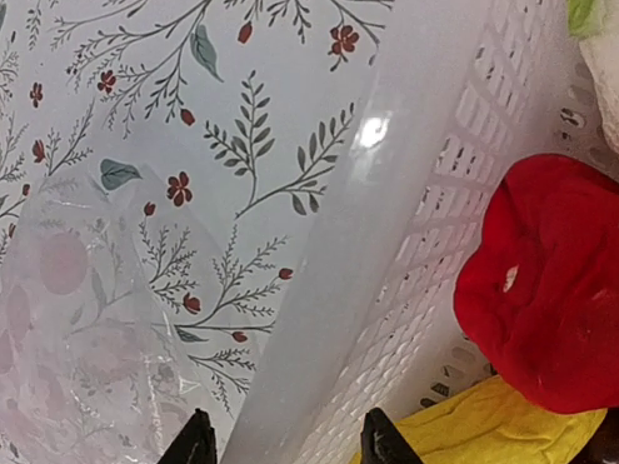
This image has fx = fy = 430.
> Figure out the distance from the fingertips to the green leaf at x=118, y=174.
It's 7.1 inches.
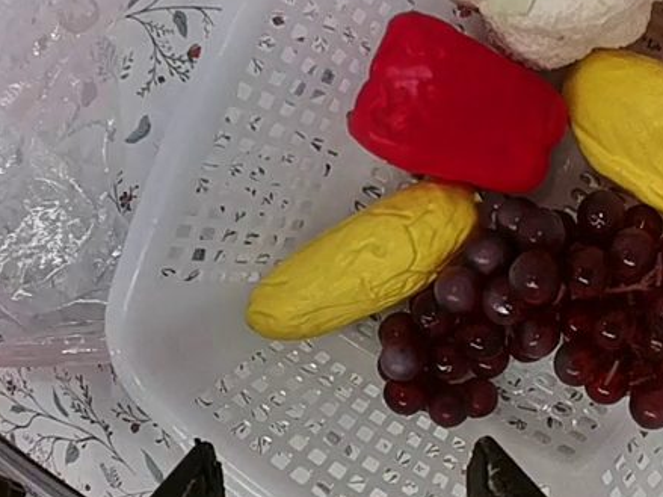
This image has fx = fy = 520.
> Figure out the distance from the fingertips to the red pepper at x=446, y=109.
It's 5.3 inches.
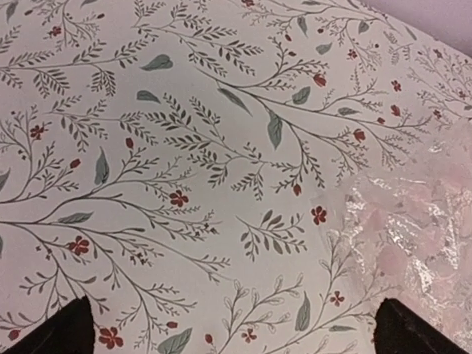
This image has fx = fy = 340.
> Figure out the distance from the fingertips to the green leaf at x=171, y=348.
It's 7.0 inches.
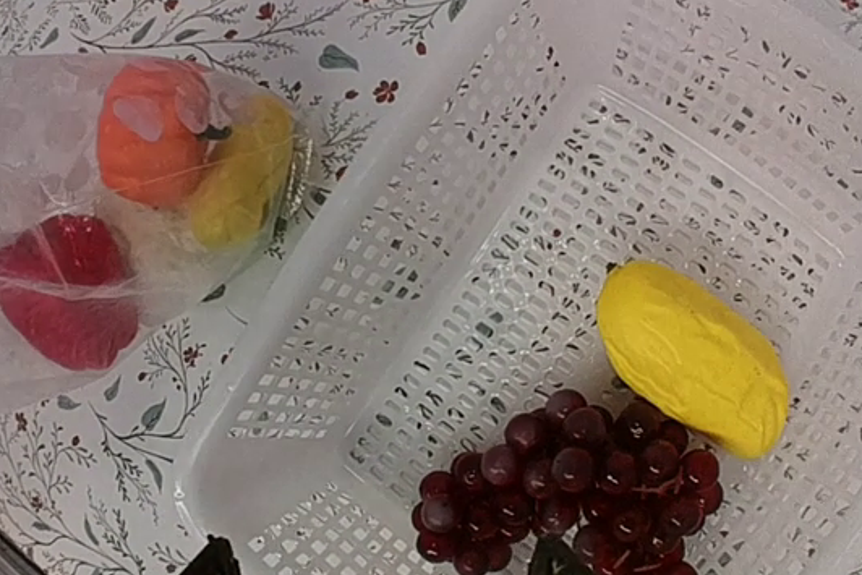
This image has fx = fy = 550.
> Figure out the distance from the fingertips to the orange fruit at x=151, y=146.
It's 8.1 inches.
